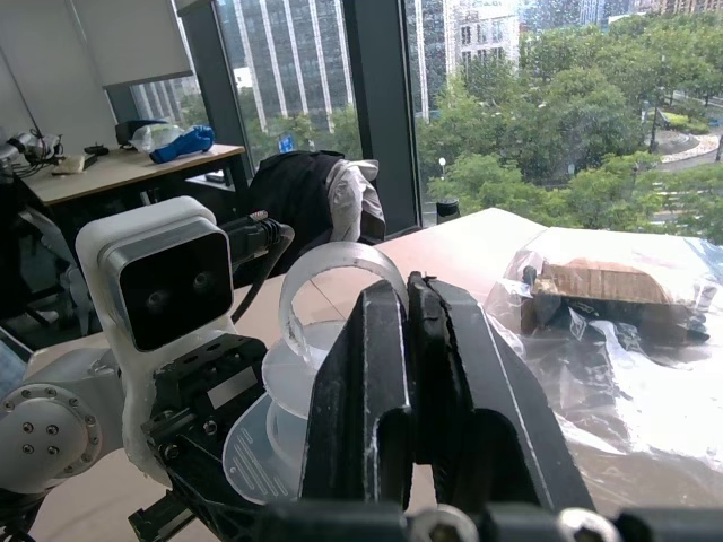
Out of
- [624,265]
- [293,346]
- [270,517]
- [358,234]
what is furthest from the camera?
[358,234]

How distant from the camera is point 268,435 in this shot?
0.452ft

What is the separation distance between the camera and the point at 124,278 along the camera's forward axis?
14.4 cm

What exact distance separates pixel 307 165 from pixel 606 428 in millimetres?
750

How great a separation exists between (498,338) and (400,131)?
1015mm

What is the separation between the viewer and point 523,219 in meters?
0.70

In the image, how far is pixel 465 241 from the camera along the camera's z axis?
0.68m

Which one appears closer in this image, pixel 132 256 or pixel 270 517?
pixel 270 517

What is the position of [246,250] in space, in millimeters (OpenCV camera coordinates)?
(-46, -10, 191)

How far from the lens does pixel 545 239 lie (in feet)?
1.48

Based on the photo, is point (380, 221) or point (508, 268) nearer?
point (508, 268)

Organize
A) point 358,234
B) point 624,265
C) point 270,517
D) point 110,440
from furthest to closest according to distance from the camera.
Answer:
1. point 358,234
2. point 624,265
3. point 110,440
4. point 270,517

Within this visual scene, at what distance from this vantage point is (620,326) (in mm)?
357

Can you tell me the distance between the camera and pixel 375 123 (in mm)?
1015

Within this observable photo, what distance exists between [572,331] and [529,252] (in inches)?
3.68

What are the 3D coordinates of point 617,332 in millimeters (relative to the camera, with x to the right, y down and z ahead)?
(207, 46, 354)

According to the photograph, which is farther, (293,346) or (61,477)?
(61,477)

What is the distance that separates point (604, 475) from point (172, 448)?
10.39 inches

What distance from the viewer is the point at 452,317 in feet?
0.25

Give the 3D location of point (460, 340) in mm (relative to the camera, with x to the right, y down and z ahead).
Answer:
(16, 10, 70)

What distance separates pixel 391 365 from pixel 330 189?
0.83 meters

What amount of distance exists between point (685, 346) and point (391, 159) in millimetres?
800

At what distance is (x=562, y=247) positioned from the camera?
1.401 feet
